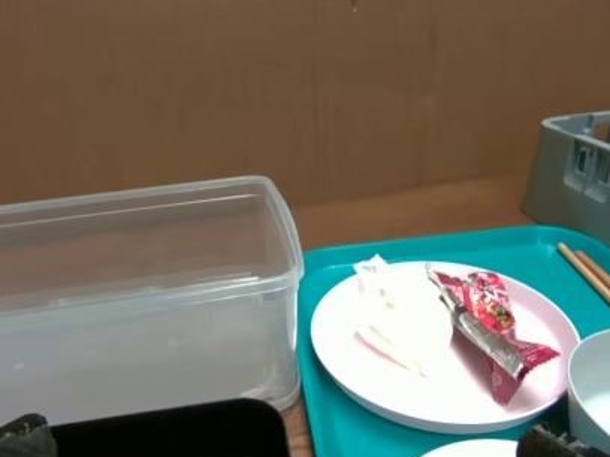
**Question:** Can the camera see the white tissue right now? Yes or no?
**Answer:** Yes.

